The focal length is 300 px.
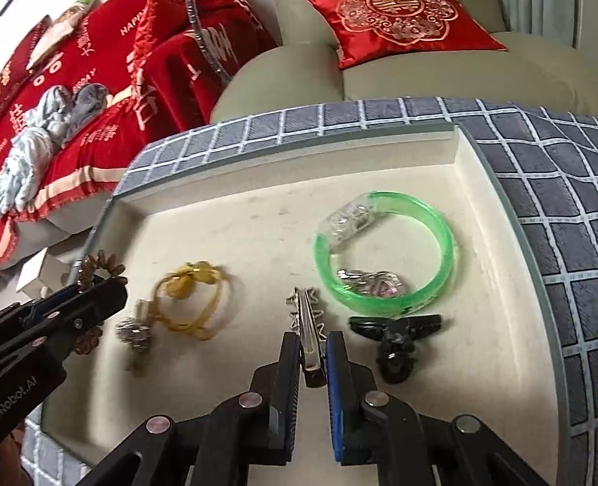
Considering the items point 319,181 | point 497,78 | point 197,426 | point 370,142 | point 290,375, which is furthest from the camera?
point 497,78

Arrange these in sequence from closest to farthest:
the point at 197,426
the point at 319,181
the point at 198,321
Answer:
the point at 197,426, the point at 198,321, the point at 319,181

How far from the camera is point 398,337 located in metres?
0.12

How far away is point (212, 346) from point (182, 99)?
0.69 metres

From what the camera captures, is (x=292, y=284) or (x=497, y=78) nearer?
(x=292, y=284)

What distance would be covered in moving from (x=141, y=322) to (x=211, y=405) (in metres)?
0.08

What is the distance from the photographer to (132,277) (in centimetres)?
20.9

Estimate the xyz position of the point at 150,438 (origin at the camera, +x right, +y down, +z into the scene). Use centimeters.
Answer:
(-3.7, 4.7, 5.6)

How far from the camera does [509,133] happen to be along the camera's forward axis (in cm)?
19.8

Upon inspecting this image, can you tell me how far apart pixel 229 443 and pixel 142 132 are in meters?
0.79

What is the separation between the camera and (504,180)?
0.561 feet

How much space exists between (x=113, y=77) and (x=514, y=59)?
4.931ft

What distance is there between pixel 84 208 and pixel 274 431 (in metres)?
1.23

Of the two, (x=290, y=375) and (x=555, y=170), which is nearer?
(x=290, y=375)

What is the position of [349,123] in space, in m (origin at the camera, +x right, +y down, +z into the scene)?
(0.045, -0.109, 0.254)

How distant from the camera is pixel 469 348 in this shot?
11.9cm

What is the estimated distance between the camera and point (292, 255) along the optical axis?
177mm

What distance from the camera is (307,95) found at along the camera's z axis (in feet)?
1.55

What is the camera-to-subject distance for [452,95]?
41.1 centimetres

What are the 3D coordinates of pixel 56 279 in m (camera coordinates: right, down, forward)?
(-1.196, 0.148, 1.115)

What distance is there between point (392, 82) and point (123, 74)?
47.90 inches

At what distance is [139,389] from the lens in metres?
0.15

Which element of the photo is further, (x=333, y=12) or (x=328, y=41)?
(x=328, y=41)
